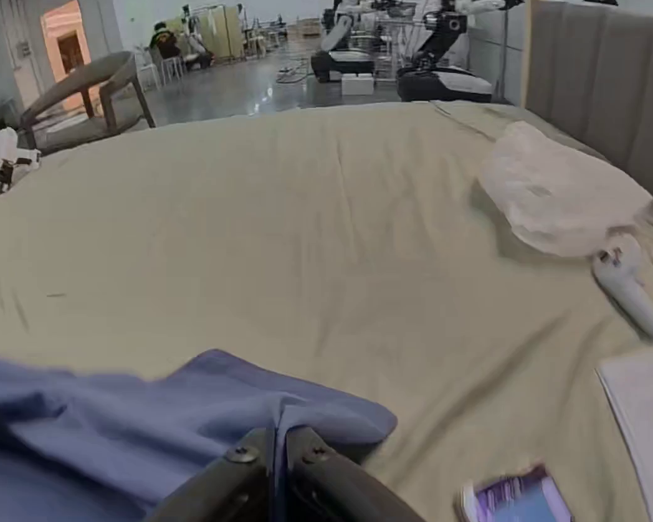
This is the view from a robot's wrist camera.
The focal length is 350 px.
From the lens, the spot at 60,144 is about 124.6 cm away.
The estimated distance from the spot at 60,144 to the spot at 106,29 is 620.6 cm.
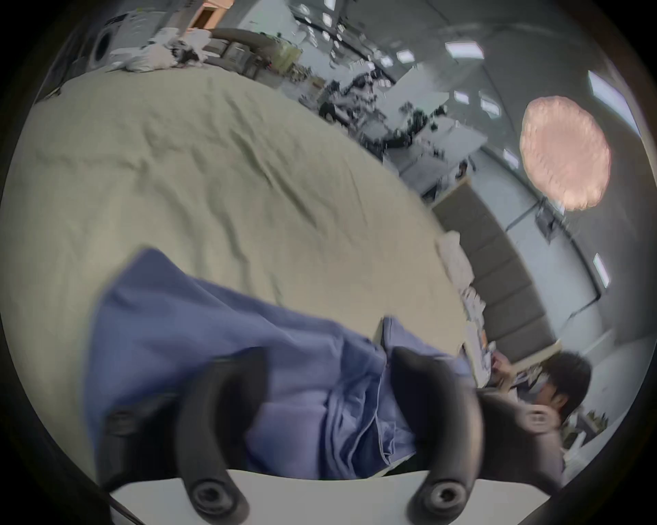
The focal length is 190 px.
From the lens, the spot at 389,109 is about 421.0 cm away.
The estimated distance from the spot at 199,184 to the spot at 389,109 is 619.4 cm.
